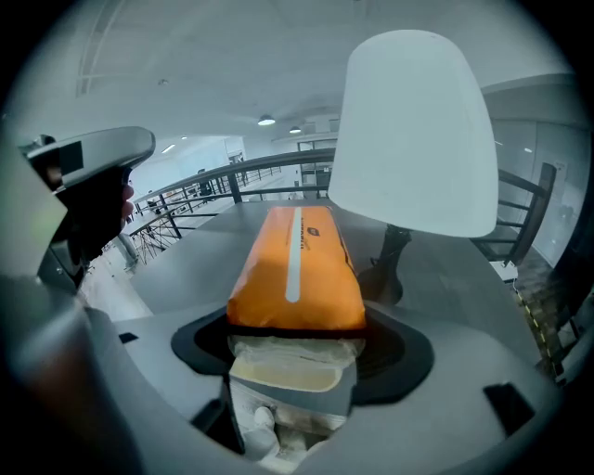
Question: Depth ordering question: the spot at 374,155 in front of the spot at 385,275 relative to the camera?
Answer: Yes.

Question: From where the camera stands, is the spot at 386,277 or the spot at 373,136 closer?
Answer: The spot at 373,136.

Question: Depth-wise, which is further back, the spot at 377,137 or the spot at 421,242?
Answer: The spot at 421,242.

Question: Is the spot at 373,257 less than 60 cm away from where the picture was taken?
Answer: Yes.

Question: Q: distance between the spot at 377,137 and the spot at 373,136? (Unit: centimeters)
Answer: ~0.4 cm.

